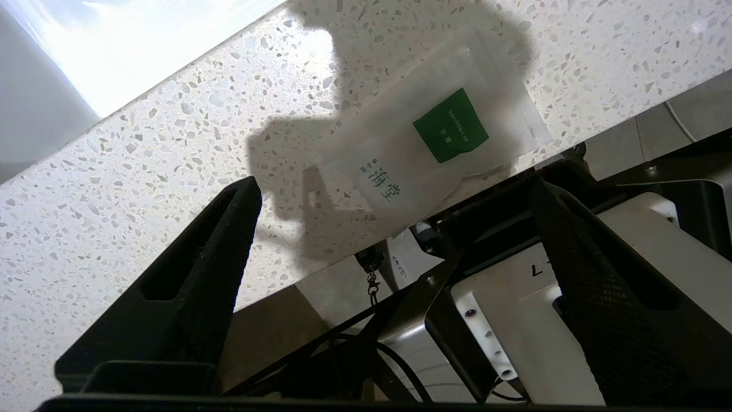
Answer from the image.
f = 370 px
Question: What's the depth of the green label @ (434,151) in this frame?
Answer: ~194 millimetres

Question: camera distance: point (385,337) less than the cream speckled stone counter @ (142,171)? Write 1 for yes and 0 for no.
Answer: 0

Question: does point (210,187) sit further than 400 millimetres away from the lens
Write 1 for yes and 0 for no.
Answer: 0

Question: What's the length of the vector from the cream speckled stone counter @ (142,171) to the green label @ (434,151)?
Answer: ~157 millimetres

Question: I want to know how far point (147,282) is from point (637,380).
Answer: ~99 millimetres

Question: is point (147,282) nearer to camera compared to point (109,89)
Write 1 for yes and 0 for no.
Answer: 1

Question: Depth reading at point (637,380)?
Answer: ~69 millimetres

